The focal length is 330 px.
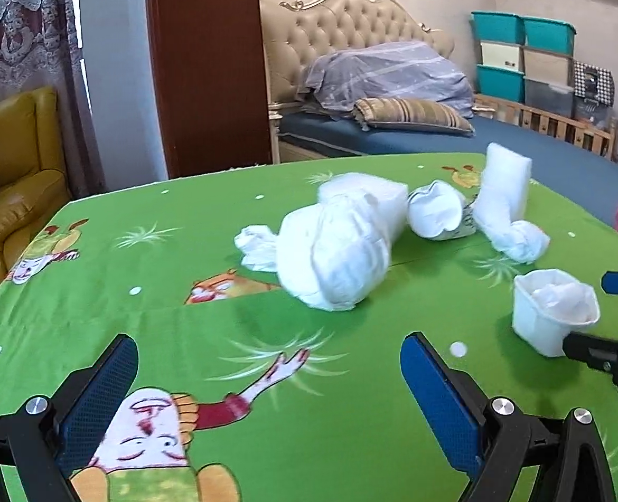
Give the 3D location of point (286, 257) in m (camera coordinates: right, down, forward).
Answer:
(-0.015, 0.004, 0.213)

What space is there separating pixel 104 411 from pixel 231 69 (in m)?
0.788

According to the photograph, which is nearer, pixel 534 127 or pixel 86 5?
pixel 86 5

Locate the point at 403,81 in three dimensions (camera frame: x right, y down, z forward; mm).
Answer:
(594, -1002, 1709)

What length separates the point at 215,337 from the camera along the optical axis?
204mm

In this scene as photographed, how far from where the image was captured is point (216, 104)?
0.704 meters

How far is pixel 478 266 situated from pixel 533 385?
5.14 inches

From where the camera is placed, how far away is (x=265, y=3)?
156.9 cm

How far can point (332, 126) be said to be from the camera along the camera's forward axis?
1.558m

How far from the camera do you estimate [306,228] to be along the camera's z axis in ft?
0.698

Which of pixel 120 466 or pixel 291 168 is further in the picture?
pixel 291 168

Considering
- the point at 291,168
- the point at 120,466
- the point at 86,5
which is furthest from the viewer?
the point at 86,5

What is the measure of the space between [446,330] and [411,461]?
0.099m

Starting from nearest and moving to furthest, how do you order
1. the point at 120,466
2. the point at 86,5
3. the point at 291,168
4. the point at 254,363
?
the point at 120,466
the point at 254,363
the point at 291,168
the point at 86,5

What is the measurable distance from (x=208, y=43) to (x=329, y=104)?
1101 millimetres

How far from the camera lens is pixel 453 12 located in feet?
8.146

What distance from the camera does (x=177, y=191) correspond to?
0.434 m

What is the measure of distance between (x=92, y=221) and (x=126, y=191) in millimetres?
104

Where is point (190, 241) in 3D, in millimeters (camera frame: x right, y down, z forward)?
(-118, -10, 313)

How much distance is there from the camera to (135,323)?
0.213 m

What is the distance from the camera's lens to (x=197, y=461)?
0.130m

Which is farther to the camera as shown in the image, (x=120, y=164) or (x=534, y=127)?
(x=534, y=127)

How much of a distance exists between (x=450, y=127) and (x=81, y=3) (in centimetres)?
177.5
